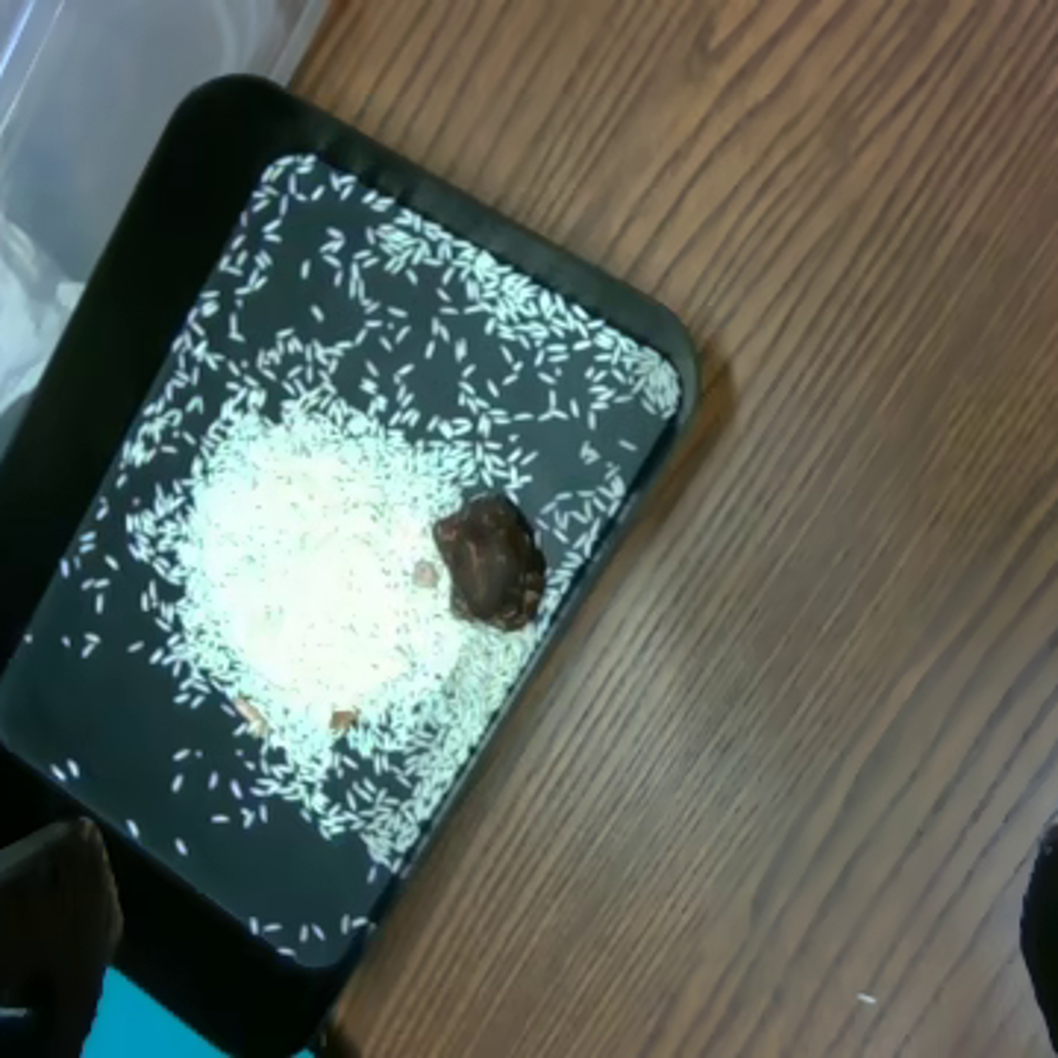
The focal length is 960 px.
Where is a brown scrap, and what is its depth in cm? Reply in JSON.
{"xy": [489, 559], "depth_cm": 30.3}
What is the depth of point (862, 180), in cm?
29.4
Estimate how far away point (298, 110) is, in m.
0.310
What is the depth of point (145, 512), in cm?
34.4
